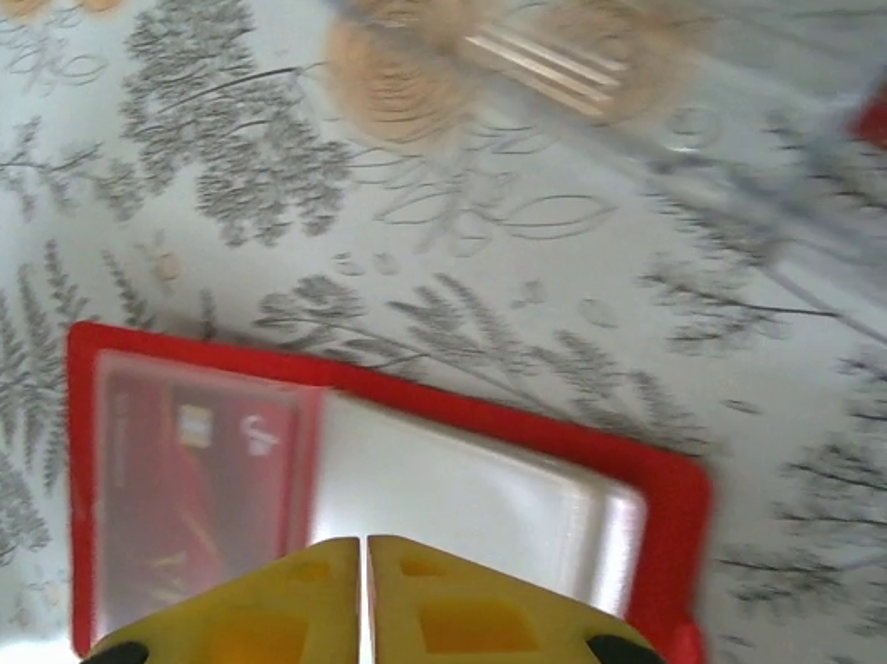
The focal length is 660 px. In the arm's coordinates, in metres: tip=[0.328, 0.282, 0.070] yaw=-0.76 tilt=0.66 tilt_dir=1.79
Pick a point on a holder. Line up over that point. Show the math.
Holder: at (486, 504)
Going straight down, the gripper lands at: (489, 473)
Error right in the picture ≈ -0.002 m
Error up in the picture ≈ -0.007 m
Picture right, in the arm's axes = (cos(yaw), sin(yaw)) = (cos(-0.76), sin(-0.76)) = (0.725, -0.689)
Picture up, in the arm's axes = (-sin(yaw), cos(yaw)) = (0.689, 0.725)
Move = error right × picture right + error up × picture up = -0.002 × (0.725, -0.689) + (-0.007) × (0.689, 0.725) = (-0.006, -0.004) m
Target = tip + move = (0.328, 0.282) + (-0.006, -0.004) = (0.322, 0.278) m
Distance to move = √((-0.006)² + (-0.004)²) = 0.007 m
Lined up already (within 0.02 m)? 0.007 < 0.02, so yes
